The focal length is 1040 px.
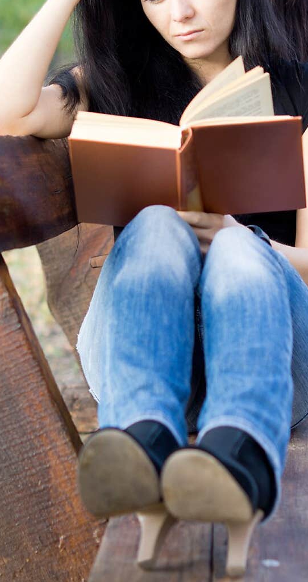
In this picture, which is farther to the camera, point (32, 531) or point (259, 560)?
point (32, 531)

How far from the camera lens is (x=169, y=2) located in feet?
7.61

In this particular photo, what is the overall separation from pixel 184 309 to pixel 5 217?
1.21ft

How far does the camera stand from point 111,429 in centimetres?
156

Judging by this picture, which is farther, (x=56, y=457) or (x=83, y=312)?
(x=83, y=312)

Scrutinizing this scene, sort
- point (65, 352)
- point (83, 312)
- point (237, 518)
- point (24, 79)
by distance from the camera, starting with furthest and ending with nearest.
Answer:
point (65, 352) > point (83, 312) > point (24, 79) > point (237, 518)

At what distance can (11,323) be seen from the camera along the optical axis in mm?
2211

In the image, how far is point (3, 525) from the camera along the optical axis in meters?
2.35

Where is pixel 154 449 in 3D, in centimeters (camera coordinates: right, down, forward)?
(0, 24, 160)

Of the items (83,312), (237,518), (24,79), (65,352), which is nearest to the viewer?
(237,518)

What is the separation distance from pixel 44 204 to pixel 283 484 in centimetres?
71

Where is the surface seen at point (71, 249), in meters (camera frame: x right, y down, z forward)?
(-0.26, -0.13, 3.23)

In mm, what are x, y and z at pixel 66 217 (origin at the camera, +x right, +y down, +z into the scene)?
(-186, -156, 2188)

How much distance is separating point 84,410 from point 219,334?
5.62ft

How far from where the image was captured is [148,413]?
165 centimetres

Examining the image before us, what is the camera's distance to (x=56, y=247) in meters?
3.26

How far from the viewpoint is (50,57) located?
227cm

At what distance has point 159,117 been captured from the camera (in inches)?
101

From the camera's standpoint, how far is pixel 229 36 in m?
2.45

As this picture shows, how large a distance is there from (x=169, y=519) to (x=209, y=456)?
190 millimetres

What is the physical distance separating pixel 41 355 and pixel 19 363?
0.18 ft

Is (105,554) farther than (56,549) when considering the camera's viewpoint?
No

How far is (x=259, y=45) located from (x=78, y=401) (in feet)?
4.69
